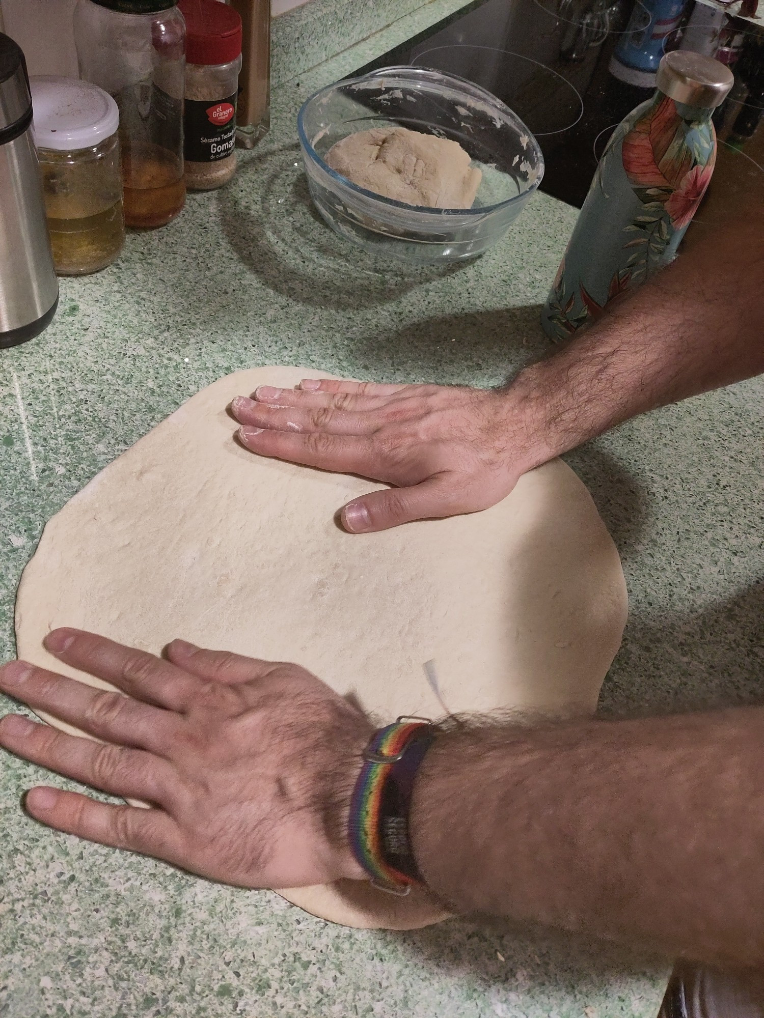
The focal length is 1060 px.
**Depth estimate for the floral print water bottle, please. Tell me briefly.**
Roughly 0.706 m from the viewpoint.

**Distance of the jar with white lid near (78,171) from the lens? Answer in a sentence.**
It's 0.689 m away.

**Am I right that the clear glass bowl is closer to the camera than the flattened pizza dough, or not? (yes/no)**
No

